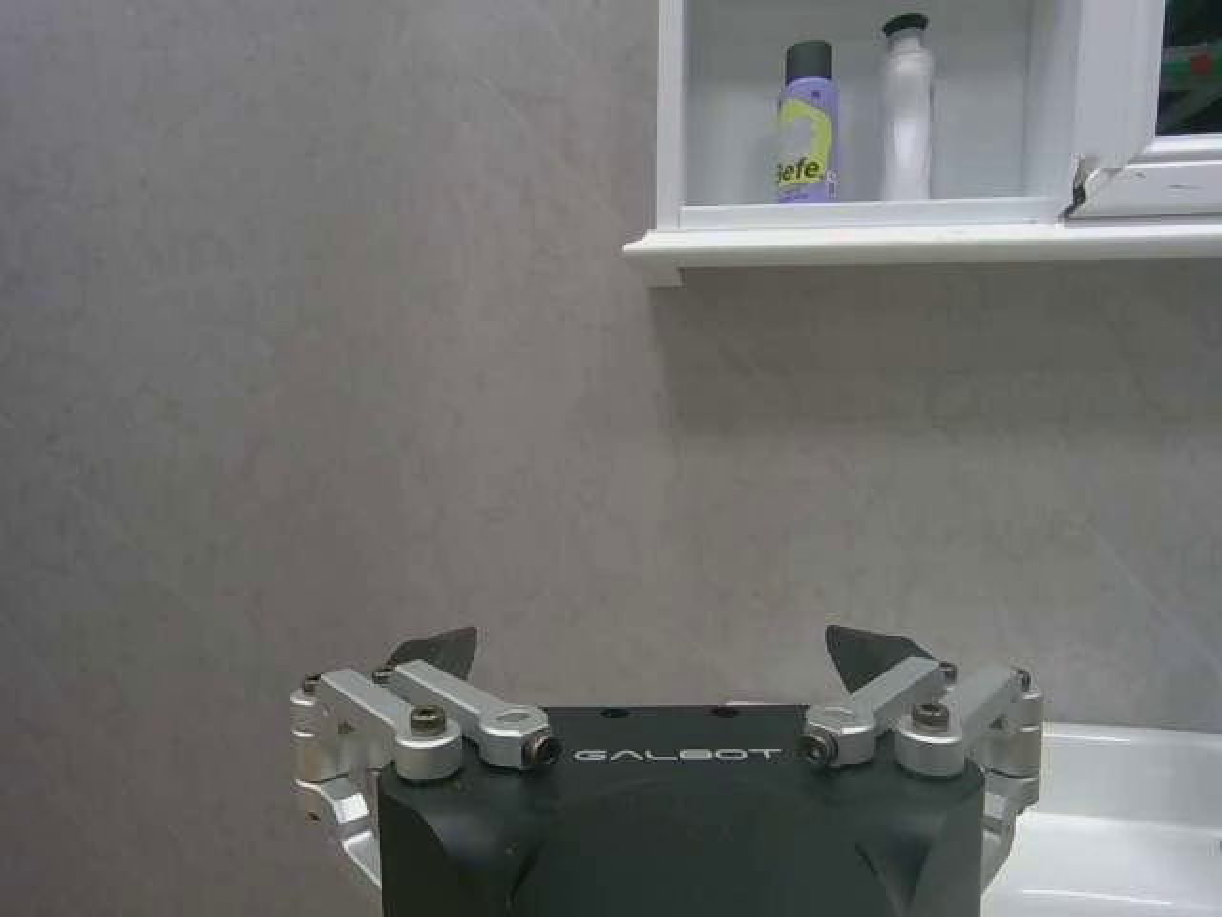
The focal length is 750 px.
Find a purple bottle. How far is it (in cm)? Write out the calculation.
Location: (808, 113)
Opposite edges: (808, 42), (808, 201)
Apparent span = 201 - 42 = 159 px
Real span: about 11.7 cm
Depth = focal length * real span / apparent span = 750 * 11.7 / 159 = 55.2 cm
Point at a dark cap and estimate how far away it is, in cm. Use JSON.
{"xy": [808, 58], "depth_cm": 54.1}
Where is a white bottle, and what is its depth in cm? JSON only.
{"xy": [909, 62], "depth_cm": 54.7}
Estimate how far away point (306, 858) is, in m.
0.760
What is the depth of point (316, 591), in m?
0.732
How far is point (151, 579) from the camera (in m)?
0.762
